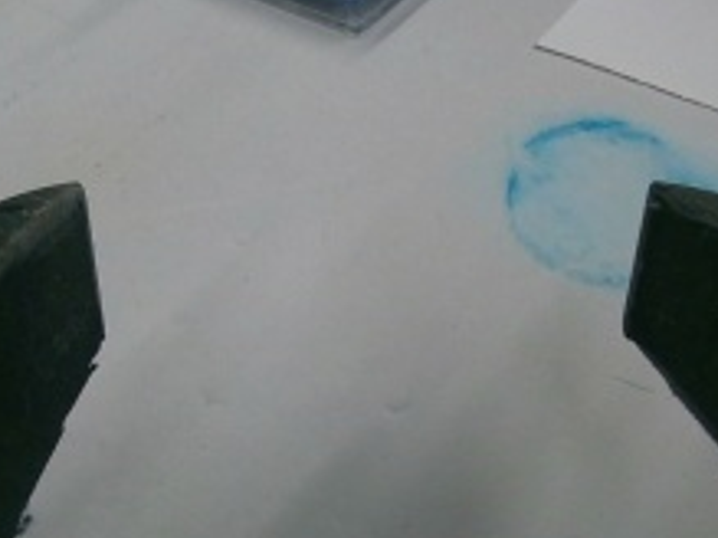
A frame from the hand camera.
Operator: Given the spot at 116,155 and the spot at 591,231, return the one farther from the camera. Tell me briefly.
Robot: It's the spot at 116,155.
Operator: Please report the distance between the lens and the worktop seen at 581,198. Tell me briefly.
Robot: Estimated at 16.1 centimeters.
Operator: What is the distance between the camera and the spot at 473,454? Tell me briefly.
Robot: Its depth is about 12.9 centimeters.
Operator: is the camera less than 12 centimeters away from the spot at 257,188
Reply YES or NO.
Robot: NO.
